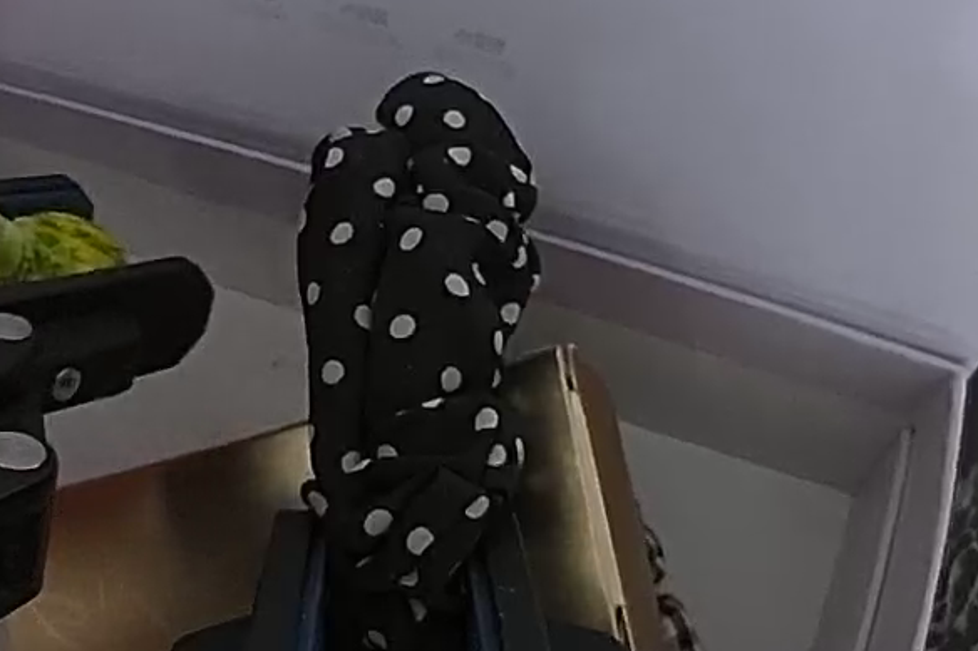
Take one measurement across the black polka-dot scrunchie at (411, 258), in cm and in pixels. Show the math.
True span ~ 2.3 cm
Opposite edges: (313, 454), (523, 454)
Span in the image = 523 - 313 = 210 px
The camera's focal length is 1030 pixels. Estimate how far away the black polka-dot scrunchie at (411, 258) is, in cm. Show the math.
Depth = focal length * true span / span in the image = 1030 * 2.3 / 210 = 11.3 cm
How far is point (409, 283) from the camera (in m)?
0.118
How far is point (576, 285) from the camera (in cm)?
16.8
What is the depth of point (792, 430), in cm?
17.5
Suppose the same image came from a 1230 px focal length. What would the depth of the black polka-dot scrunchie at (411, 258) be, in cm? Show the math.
Depth = focal length * true span / span in the image = 1230 * 2.3 / 210 = 13.5 cm
